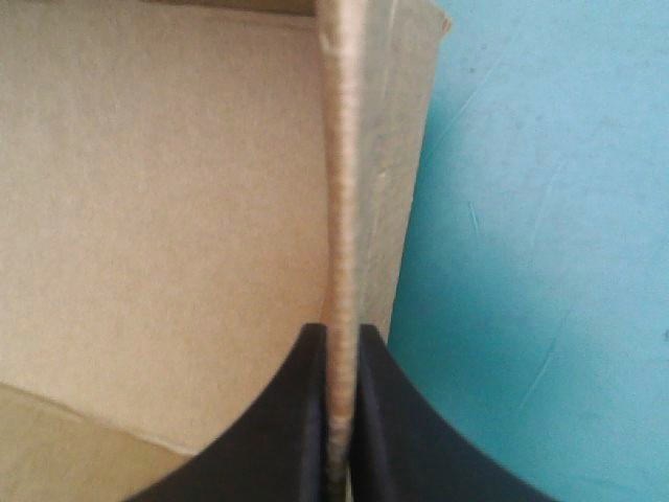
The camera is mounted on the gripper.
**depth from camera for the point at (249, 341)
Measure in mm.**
197 millimetres

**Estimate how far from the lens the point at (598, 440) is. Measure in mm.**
176 millimetres

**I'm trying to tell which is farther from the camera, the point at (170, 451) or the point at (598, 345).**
The point at (170, 451)

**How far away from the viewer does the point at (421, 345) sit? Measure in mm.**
193 millimetres

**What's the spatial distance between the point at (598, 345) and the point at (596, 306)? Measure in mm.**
13 millimetres

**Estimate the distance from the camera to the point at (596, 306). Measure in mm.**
178 millimetres

